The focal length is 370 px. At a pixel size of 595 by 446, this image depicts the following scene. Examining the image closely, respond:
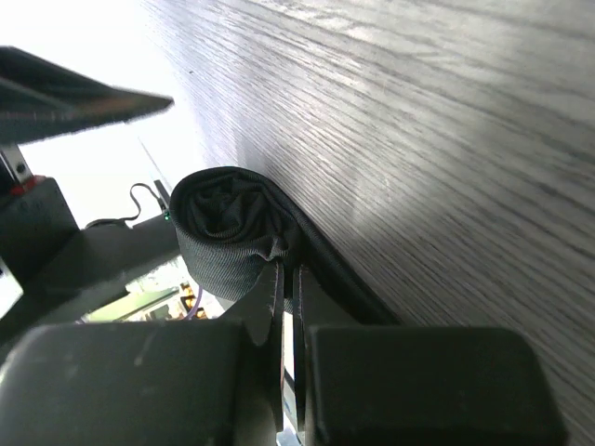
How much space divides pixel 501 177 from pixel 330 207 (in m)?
0.062

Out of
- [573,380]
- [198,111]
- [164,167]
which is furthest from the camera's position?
[164,167]

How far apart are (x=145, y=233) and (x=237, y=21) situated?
138 mm

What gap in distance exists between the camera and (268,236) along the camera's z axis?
0.464 feet

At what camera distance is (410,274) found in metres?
0.095

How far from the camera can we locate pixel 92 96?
153mm

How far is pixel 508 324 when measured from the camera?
73 millimetres

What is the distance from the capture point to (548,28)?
0.152 ft

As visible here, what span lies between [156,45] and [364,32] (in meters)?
0.207

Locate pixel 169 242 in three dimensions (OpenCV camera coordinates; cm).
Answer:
(-7.4, 1.2, 20.8)

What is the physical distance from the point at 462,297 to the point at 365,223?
3.3cm

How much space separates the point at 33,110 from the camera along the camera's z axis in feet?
0.445

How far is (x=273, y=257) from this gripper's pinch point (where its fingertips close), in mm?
15

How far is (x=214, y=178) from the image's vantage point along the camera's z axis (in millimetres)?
162

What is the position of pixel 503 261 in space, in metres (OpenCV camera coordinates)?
(0.038, 0.007, 0.067)

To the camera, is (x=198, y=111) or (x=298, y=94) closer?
(x=298, y=94)

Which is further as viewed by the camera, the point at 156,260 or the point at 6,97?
the point at 156,260

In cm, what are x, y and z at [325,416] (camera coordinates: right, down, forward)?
(0.2, 1.6, 3.0)

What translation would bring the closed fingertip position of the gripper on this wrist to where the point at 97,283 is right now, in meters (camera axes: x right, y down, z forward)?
(-0.101, 0.014, 0.037)

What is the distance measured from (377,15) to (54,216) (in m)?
0.208

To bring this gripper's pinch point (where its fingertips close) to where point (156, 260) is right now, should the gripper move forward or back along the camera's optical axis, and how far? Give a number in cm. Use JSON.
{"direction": "forward", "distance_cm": 5.0}

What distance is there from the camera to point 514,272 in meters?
0.066

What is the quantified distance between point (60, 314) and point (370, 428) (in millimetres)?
196

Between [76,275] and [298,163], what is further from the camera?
[76,275]

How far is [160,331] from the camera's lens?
3.4 centimetres

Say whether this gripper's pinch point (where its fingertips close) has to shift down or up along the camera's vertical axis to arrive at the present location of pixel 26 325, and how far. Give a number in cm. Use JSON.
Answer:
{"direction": "down", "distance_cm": 3.0}

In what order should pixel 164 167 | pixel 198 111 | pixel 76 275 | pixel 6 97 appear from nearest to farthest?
pixel 6 97 → pixel 76 275 → pixel 198 111 → pixel 164 167
